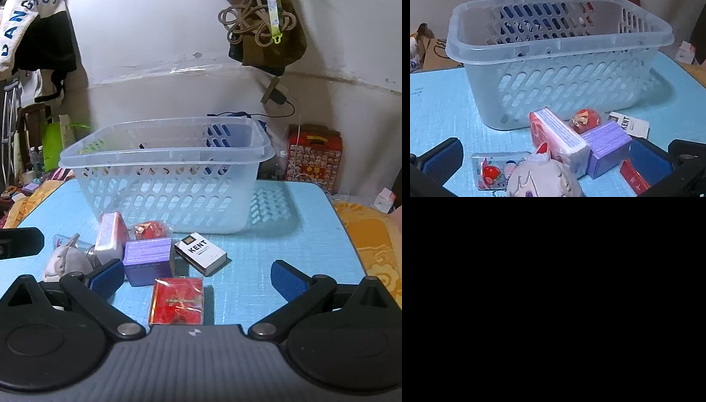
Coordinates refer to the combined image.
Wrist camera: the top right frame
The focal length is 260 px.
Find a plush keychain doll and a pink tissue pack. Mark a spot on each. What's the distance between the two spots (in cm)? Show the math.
Plush keychain doll: at (543, 185), depth ≈ 19.2 cm
Pink tissue pack: at (559, 140), depth ≈ 24.8 cm
Gap across the image ≈ 2.8 cm
Depth gap = 24.8 − 19.2 = 5.6 cm
Distance = √(gap across the image² + depth gap²) = √(2.8² + 5.6²) = 6.3 cm
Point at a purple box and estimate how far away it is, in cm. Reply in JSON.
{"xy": [609, 147], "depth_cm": 25.9}
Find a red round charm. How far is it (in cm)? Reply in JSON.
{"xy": [586, 120], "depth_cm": 28.8}
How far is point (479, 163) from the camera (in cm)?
24.3
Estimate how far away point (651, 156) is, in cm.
11.2
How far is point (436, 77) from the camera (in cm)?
43.3
